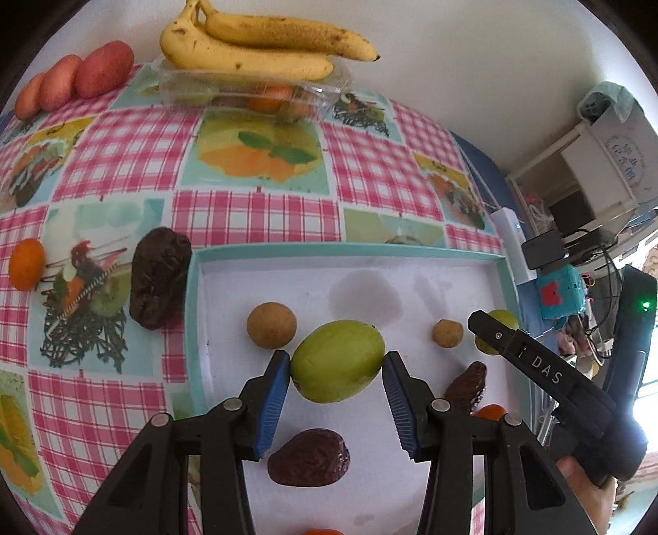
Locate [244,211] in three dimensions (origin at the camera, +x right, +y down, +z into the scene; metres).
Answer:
(-0.059, -0.052, 0.156)

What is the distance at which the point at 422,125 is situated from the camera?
317 mm

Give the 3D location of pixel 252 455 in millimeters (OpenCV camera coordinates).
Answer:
(-24, 49, 61)

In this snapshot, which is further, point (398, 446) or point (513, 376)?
point (513, 376)

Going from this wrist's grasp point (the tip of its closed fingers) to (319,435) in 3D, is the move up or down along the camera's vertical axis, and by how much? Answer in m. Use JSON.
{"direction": "down", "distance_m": 0.041}

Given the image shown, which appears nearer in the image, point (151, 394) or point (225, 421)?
point (225, 421)

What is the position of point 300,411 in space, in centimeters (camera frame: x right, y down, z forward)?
(-2.0, 7.2, 13.7)

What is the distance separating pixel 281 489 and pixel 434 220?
26.0 centimetres

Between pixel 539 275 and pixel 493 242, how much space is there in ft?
0.552

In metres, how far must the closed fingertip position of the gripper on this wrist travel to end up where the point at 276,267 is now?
0.062

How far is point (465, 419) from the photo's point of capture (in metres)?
0.064

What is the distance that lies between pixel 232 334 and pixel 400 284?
0.128 meters

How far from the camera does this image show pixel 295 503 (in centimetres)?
11.5

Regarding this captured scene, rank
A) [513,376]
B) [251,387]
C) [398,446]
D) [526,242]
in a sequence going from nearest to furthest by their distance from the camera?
1. [251,387]
2. [398,446]
3. [513,376]
4. [526,242]

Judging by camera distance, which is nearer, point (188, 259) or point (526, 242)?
point (188, 259)

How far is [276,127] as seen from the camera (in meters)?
0.194

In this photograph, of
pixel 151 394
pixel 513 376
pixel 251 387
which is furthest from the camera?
pixel 513 376

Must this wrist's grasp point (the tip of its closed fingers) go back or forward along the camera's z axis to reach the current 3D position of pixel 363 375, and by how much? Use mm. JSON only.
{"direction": "back", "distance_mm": 18}

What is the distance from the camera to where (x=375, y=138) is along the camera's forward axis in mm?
256

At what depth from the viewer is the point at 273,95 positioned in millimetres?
163

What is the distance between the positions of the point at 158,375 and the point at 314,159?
19.8 centimetres

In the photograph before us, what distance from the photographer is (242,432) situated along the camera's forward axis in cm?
6.6

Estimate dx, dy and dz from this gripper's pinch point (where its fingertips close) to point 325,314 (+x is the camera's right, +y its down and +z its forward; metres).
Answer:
(-0.005, -0.019, 0.030)

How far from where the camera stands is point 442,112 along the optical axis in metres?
0.336

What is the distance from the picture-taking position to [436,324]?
0.190 metres

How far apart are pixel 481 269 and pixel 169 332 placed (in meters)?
0.295

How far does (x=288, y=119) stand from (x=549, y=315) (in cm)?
46.7
